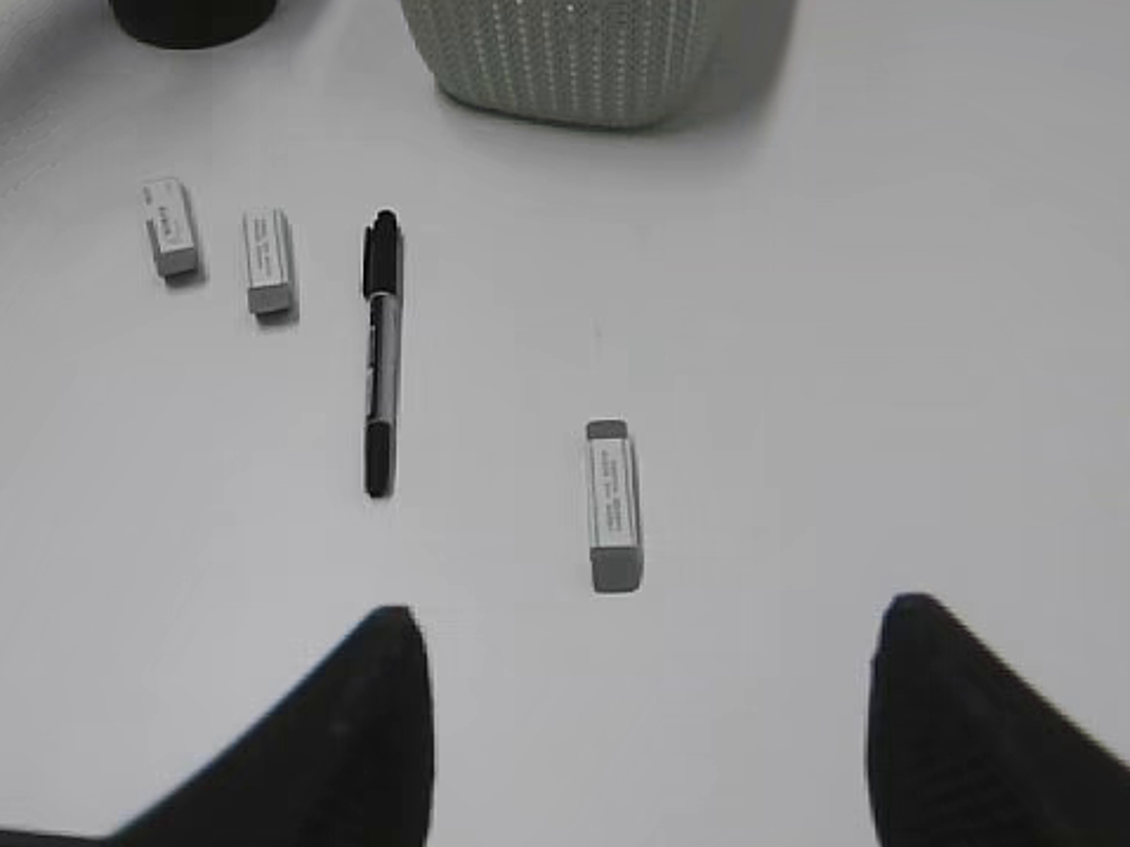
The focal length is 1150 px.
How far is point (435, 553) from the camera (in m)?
0.389
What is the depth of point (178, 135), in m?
0.513
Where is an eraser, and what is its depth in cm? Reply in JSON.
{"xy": [171, 222], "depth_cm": 46.9}
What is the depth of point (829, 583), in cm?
38.6
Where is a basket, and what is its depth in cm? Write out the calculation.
Location: (614, 53)
Opposite edges: (409, 24), (723, 24)
Apparent size = 723 − 409 = 314 px
Actual size ≈ 13.5 cm
Distance = focal length × actual size ÷ apparent size = 1150 × 13.5 ÷ 314 = 49.4 cm
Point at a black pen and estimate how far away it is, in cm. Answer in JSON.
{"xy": [385, 241], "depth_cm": 46.9}
